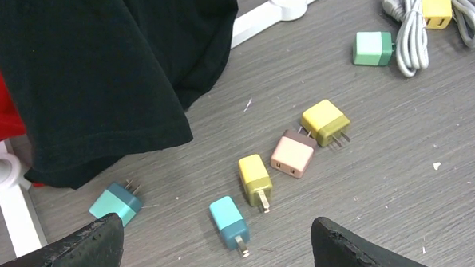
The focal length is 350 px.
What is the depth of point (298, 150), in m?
0.40
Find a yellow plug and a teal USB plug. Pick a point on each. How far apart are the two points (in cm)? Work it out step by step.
Yellow plug: at (255, 179), depth ≈ 37.1 cm
Teal USB plug: at (116, 202), depth ≈ 39.3 cm
Difference in the image plane ≈ 15.8 cm
Depth difference = 39.3 - 37.1 = 2.2 cm
Straight-line distance = √(difference in the image plane² + depth difference²) = √(15.8² + 2.2²) = 16.0 cm
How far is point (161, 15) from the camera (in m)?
0.32
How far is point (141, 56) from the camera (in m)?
0.20
